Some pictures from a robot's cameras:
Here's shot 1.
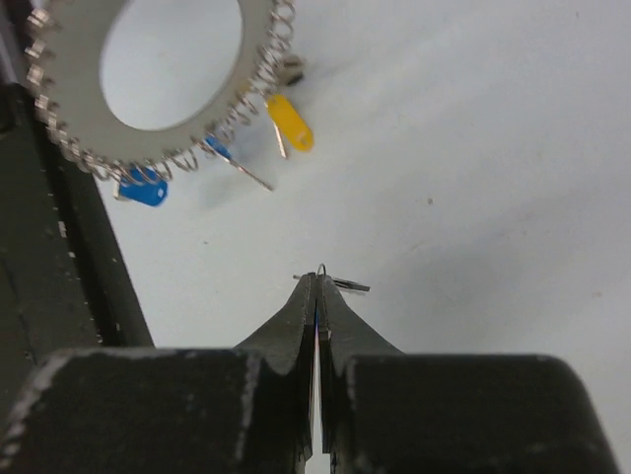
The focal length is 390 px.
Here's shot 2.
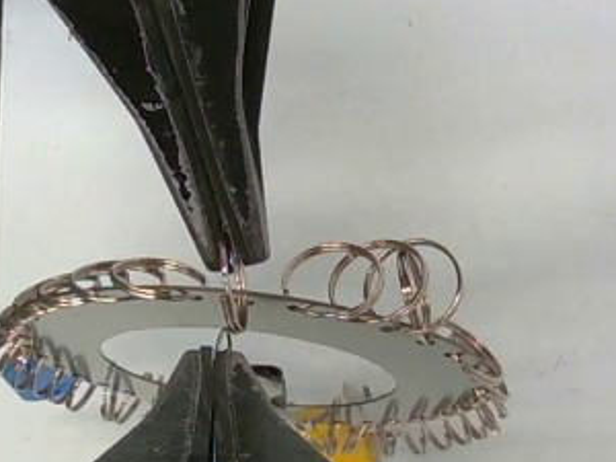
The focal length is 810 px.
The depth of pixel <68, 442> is 34 cm.
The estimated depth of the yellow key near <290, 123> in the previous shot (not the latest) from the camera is 30 cm.
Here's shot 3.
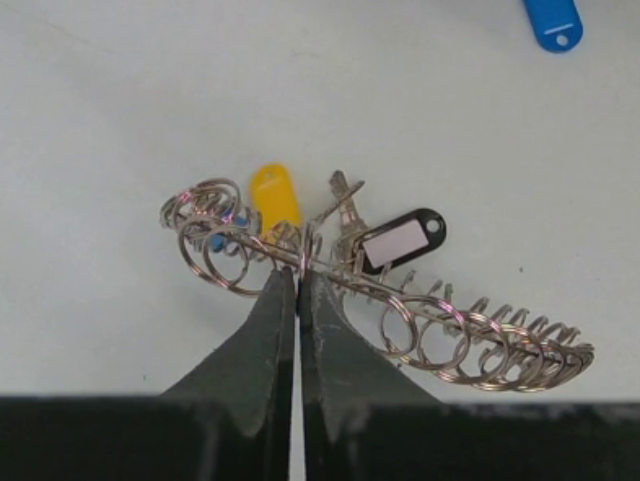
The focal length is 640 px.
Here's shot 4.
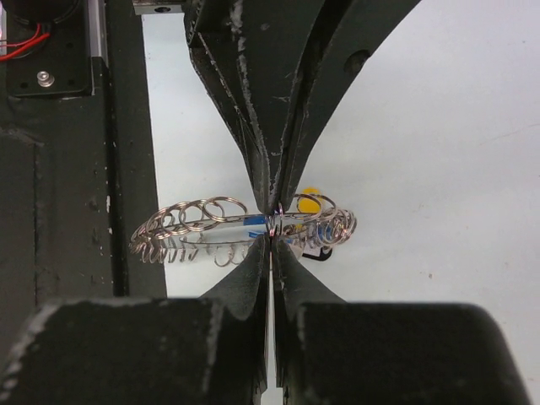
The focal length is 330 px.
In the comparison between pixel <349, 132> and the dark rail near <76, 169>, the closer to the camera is the dark rail near <76, 169>.
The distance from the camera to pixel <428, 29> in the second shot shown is 44 cm.
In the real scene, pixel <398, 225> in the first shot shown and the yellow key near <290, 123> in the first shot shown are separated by 11 cm, point to point.
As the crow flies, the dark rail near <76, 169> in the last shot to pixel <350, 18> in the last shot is 29 cm.
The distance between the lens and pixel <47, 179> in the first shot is 34 cm.
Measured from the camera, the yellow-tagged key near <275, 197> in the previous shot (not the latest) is 31 cm away.
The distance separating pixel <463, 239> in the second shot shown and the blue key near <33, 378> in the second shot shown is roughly 22 cm.
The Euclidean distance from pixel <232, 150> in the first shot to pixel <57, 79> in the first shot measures 16 cm.
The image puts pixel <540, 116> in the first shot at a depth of 29 cm.
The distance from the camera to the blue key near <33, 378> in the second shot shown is 23 cm.
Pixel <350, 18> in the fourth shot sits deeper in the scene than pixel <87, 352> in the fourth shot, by 5 cm.
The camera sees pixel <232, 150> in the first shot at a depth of 32 cm.
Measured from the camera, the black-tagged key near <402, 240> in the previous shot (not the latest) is 31 cm away.
